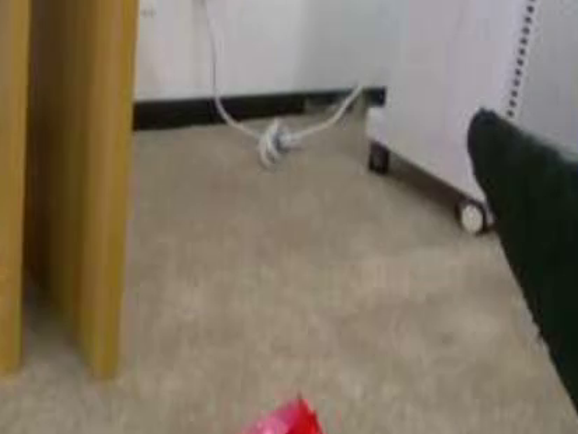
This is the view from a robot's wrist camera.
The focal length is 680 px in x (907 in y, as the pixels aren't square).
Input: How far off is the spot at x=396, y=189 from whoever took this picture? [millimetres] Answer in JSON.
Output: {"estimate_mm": 1540}
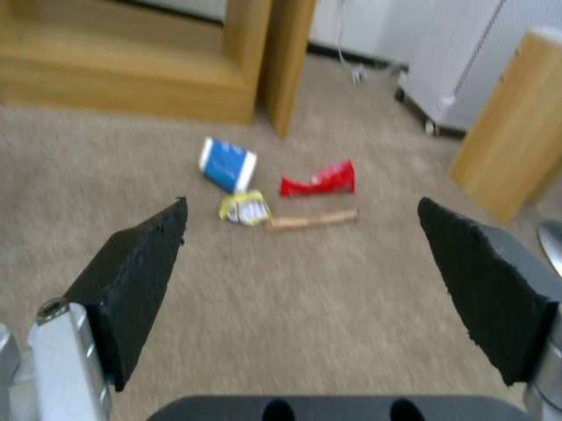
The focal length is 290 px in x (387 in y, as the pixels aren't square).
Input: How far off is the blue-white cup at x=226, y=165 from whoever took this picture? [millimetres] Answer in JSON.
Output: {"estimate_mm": 657}
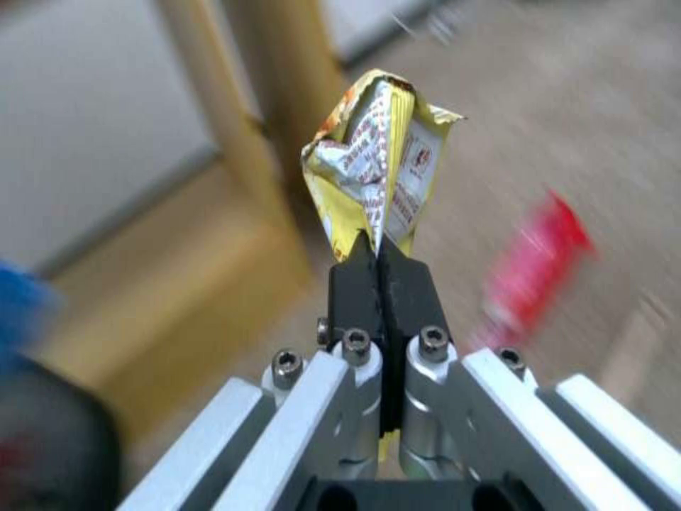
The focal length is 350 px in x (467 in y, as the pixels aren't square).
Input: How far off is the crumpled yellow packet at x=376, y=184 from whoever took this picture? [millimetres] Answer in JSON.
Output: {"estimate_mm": 131}
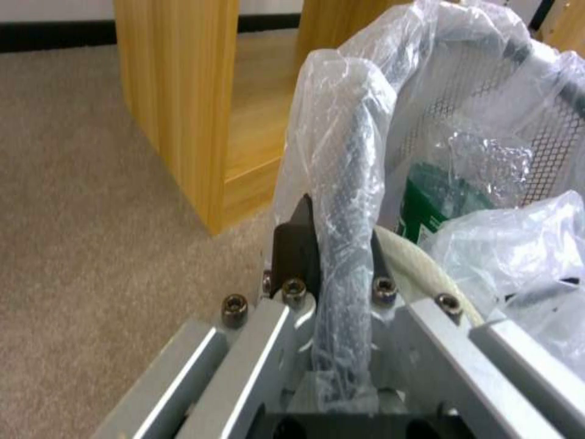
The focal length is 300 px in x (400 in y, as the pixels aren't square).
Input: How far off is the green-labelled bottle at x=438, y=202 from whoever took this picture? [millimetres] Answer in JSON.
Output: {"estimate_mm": 183}
